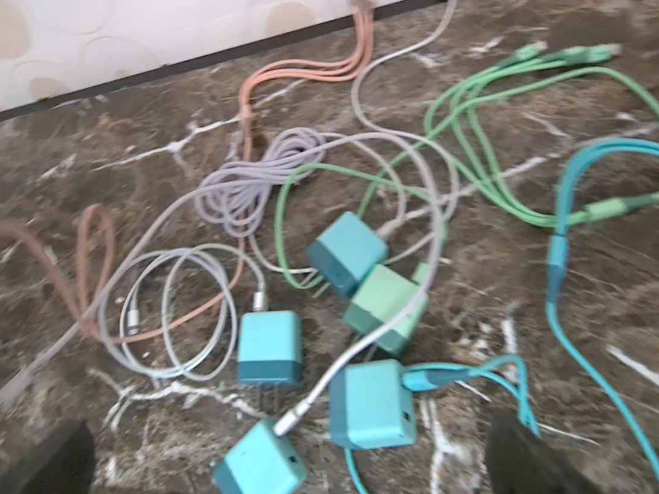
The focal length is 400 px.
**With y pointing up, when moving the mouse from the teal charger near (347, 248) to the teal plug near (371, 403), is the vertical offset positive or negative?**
Negative.

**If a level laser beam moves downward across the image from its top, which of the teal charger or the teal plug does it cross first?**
The teal charger.

